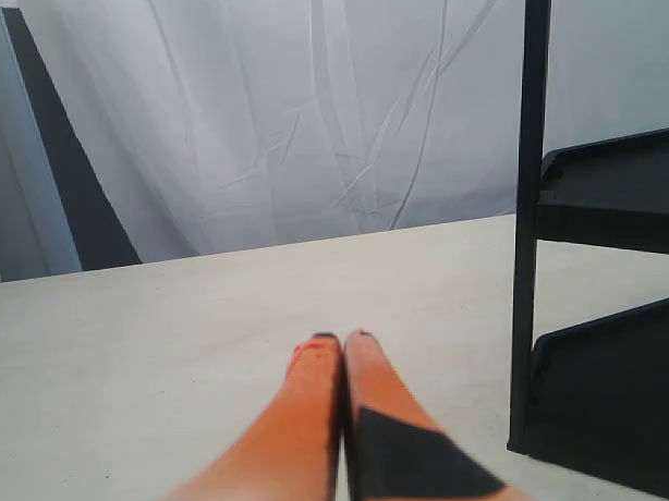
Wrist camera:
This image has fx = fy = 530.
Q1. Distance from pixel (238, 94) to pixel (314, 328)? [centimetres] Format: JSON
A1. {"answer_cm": 33.6}

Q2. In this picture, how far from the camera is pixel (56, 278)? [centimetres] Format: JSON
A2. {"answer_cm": 69.7}

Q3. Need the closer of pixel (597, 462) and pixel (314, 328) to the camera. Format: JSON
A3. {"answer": "pixel (597, 462)"}

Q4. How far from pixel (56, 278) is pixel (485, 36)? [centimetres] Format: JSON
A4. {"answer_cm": 62.6}

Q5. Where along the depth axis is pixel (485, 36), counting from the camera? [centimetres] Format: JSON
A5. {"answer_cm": 66.7}

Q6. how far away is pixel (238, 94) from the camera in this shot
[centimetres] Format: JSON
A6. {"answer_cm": 68.7}

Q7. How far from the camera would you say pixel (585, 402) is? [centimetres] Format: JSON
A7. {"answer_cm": 39.1}

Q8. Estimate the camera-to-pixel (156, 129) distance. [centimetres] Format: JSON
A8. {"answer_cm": 70.5}

